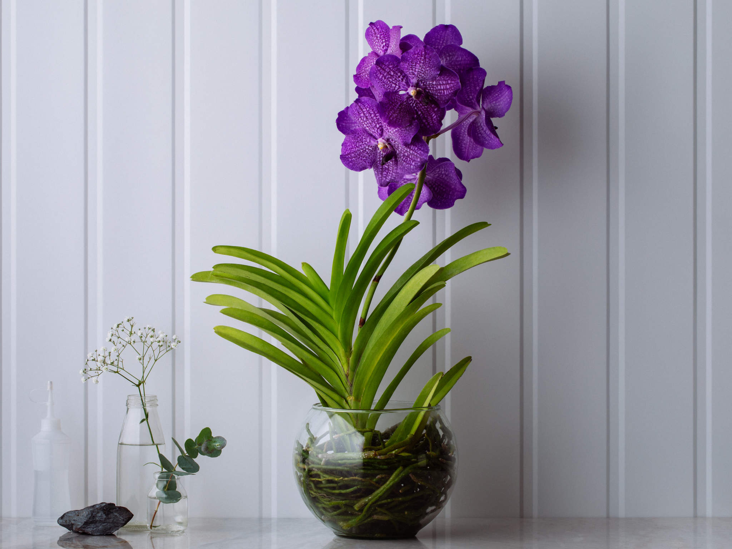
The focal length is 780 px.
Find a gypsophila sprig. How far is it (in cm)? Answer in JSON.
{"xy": [132, 341], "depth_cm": 87.3}
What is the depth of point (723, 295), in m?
0.905
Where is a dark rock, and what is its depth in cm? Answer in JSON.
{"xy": [96, 519], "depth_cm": 81.5}
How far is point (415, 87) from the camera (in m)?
0.793
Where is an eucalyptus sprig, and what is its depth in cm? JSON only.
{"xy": [185, 465], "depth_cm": 83.1}
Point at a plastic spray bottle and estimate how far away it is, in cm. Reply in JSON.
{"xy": [50, 468], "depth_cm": 87.6}
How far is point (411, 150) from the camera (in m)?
0.805
